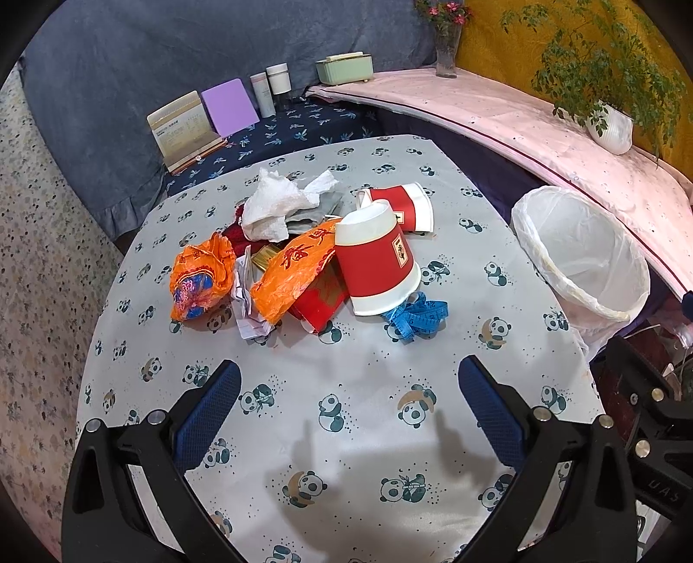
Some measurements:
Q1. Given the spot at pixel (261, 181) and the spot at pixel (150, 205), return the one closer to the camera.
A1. The spot at pixel (261, 181)

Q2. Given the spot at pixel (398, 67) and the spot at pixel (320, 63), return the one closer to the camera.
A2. The spot at pixel (320, 63)

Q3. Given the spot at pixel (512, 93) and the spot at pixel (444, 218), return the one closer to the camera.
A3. The spot at pixel (444, 218)

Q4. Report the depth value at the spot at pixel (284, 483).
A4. 6.7in

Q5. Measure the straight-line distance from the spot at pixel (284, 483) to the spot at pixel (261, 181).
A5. 12.9in

